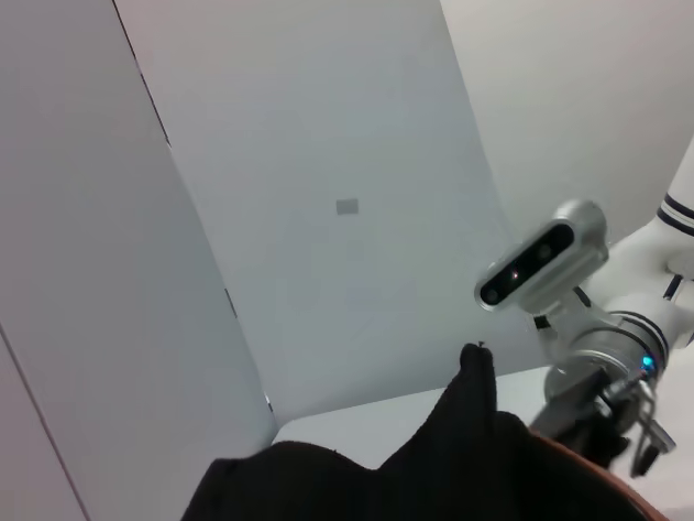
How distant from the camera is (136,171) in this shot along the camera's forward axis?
810 mm

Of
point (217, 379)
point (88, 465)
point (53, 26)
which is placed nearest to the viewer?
point (88, 465)

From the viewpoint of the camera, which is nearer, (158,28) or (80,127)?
(80,127)

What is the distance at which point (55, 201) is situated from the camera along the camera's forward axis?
0.651 m

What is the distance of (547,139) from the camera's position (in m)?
0.964

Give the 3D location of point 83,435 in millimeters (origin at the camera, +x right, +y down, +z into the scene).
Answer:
(-238, 158, 607)

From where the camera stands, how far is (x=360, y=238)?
0.936 metres

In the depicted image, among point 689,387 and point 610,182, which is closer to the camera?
point 689,387

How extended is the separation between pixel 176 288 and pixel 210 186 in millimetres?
163

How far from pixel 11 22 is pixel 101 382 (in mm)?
362

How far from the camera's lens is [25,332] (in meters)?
0.570

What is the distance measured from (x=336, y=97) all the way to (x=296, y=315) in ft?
1.013

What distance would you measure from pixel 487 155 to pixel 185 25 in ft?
1.466

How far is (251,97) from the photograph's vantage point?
2.937 feet

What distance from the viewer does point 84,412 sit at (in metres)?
0.614

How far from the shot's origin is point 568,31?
0.936 meters

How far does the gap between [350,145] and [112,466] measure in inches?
19.66

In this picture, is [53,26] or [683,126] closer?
[53,26]

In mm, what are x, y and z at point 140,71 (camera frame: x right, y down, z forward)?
(-270, -248, 881)

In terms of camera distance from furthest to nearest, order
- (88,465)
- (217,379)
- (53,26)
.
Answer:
(217,379), (53,26), (88,465)

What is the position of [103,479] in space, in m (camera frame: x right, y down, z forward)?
(-0.224, 0.202, 0.619)

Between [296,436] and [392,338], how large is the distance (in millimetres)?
194

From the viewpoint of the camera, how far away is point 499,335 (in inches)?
38.25
